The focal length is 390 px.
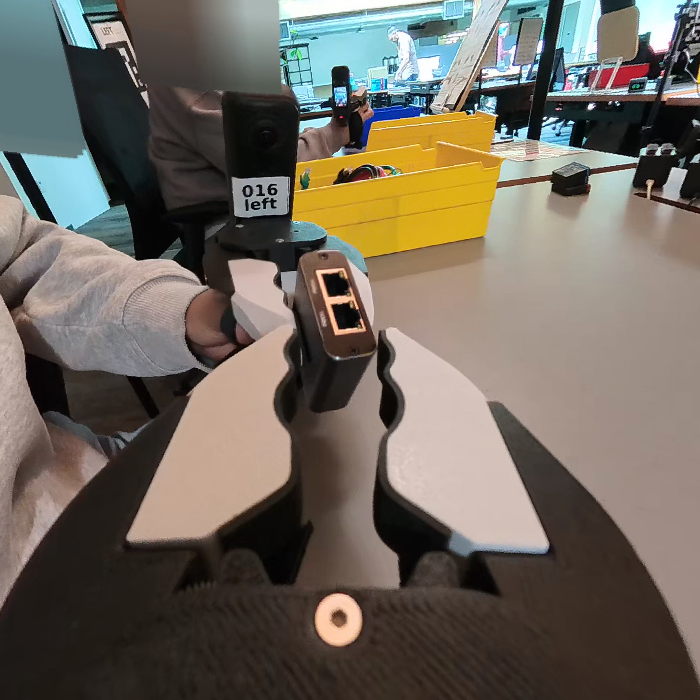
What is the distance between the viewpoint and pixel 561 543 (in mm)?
65

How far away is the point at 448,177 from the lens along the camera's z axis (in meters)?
0.485

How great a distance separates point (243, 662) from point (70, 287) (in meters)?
0.376

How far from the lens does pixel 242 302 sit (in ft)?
0.623

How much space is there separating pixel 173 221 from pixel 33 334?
0.751 m

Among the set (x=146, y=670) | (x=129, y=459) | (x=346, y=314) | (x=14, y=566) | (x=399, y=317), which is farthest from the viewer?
(x=399, y=317)

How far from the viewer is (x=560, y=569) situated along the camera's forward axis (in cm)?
6.1

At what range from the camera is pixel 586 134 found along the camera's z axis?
9.511 ft

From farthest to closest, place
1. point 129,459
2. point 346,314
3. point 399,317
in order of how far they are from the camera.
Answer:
point 399,317, point 346,314, point 129,459

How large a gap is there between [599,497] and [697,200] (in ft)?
2.041

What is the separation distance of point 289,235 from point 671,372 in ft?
0.969

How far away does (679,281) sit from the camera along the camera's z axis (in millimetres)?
401

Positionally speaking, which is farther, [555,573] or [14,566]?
[14,566]

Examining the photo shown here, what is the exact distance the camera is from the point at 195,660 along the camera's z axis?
1.80 inches

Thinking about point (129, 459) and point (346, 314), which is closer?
point (129, 459)

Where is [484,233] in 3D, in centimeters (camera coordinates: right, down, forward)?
(19.0, -16.6, 55.3)

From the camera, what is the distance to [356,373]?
161mm

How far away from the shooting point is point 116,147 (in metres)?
1.012

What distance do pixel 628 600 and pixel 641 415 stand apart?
253 millimetres

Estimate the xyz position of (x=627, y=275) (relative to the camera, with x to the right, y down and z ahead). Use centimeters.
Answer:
(29.8, -8.1, 42.4)

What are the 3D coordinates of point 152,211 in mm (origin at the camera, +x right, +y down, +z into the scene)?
(-569, -400, 1097)

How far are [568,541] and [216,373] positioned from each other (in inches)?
3.35
